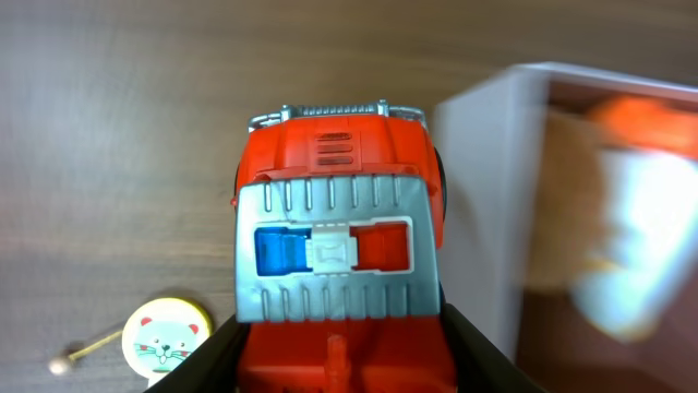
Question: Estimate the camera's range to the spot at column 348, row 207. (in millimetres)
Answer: approximately 69 mm

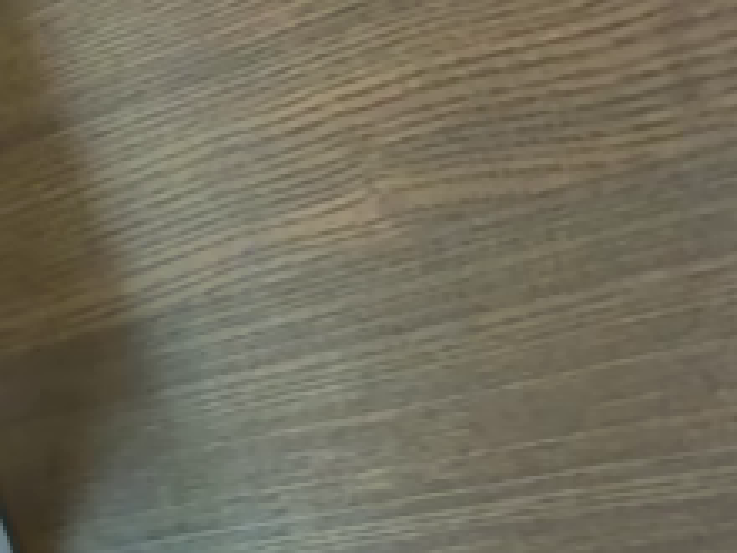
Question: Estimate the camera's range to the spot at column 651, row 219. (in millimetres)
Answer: approximately 256 mm

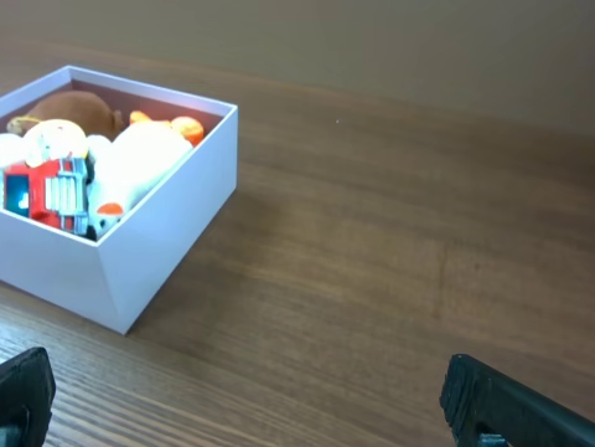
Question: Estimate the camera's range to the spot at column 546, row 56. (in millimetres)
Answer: approximately 541 mm

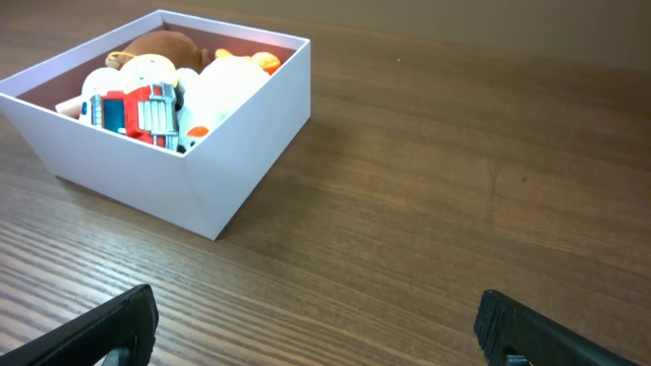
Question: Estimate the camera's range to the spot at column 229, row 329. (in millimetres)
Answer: approximately 221 mm

